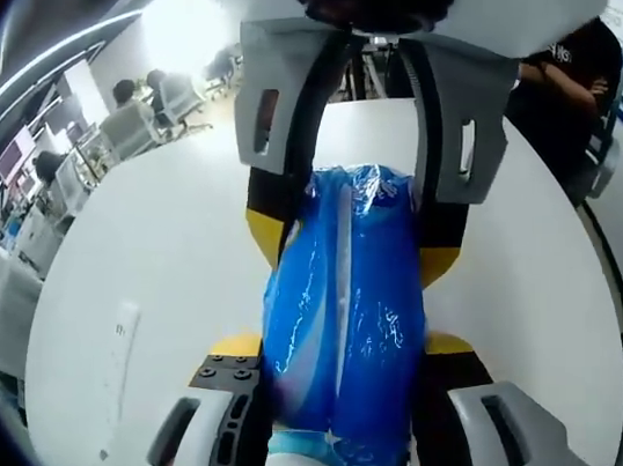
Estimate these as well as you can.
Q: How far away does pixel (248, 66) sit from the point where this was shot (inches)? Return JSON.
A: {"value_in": 2.7}
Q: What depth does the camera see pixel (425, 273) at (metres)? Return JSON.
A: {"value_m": 0.103}
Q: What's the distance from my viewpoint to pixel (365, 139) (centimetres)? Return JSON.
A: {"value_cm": 33.8}
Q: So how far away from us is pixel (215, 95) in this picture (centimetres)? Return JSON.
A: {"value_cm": 334.9}
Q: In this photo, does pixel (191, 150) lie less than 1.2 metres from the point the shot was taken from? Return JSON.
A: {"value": true}
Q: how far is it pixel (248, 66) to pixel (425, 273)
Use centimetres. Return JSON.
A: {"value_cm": 11.2}
